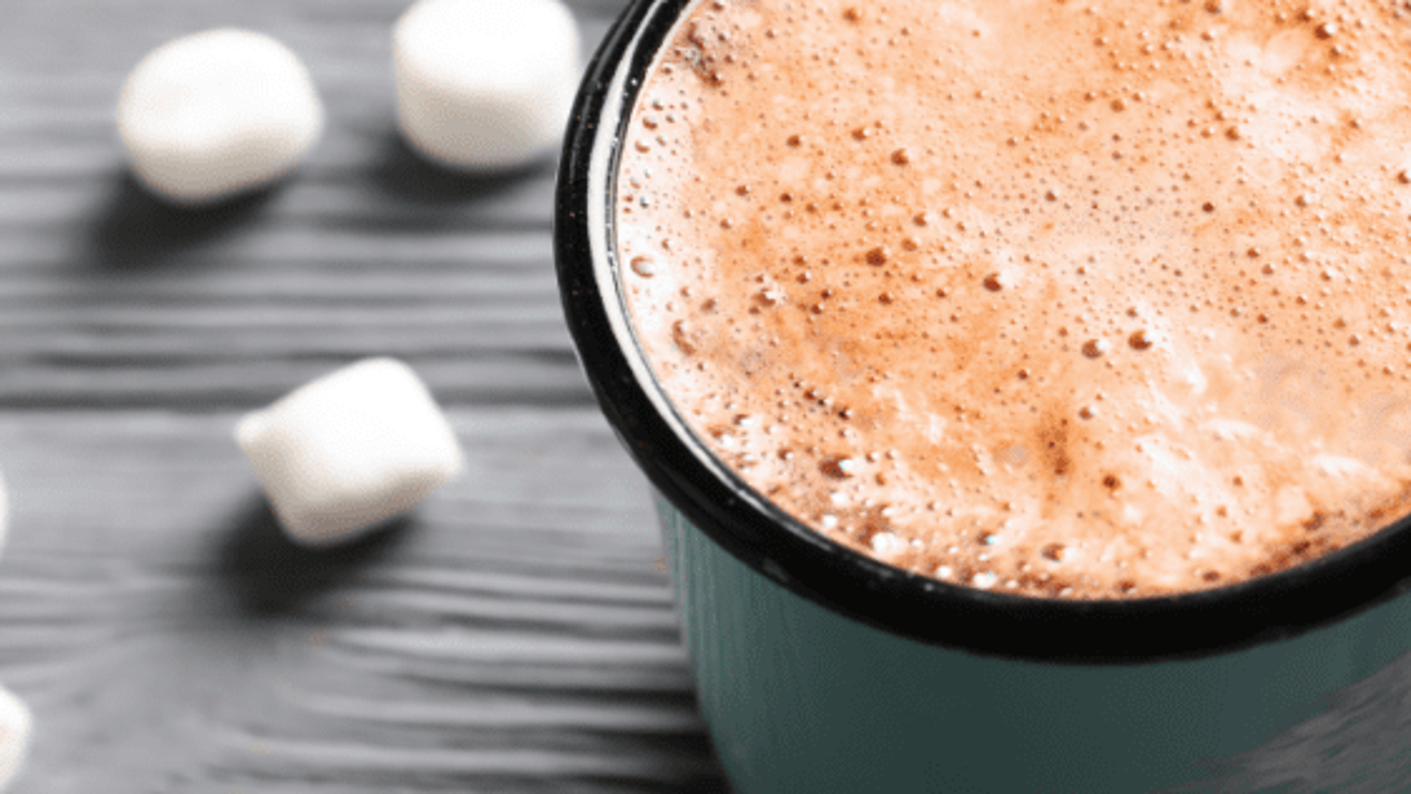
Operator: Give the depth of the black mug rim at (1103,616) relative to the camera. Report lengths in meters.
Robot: Roughly 0.237 m from the viewpoint.
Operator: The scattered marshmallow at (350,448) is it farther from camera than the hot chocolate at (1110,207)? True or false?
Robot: True.
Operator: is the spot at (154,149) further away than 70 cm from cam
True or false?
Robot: False.
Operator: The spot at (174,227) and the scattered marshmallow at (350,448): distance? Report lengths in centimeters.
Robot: 4.3 cm or so.
